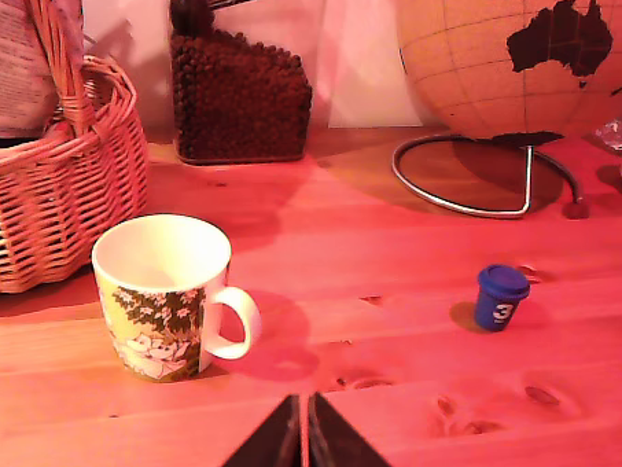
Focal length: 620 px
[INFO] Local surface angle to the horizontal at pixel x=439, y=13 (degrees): 89
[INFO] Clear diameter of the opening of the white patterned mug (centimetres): 7.8
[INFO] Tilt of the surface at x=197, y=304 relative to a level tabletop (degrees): 89
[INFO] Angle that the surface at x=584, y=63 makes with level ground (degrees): 89
